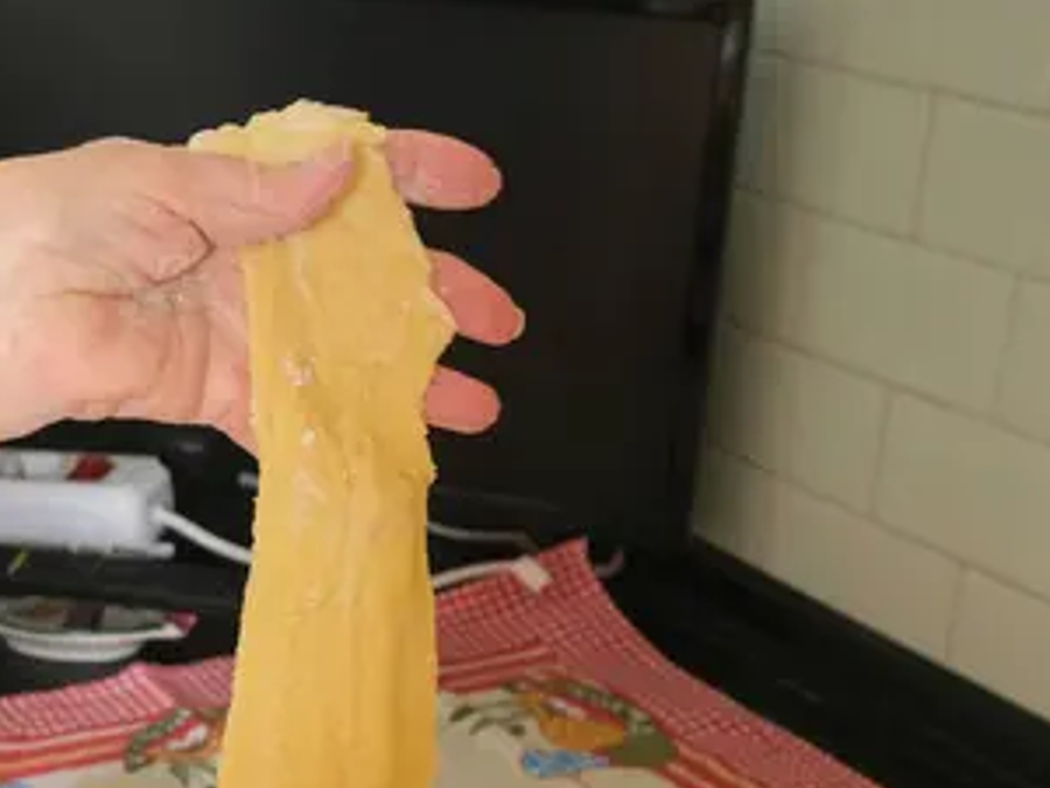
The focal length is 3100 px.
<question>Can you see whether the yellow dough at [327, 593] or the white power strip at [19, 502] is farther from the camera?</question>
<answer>the white power strip</answer>
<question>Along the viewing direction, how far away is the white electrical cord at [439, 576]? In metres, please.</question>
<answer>1.54 meters</answer>
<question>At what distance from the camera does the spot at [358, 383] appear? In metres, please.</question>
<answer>1.02 meters</answer>
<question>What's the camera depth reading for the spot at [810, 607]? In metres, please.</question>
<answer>1.50 meters</answer>
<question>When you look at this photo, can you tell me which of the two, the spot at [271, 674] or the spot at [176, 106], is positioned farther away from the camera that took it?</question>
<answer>the spot at [176, 106]</answer>
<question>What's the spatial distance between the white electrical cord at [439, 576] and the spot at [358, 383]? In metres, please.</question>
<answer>0.53 meters</answer>
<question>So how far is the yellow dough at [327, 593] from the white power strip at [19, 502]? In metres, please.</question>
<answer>0.57 meters</answer>
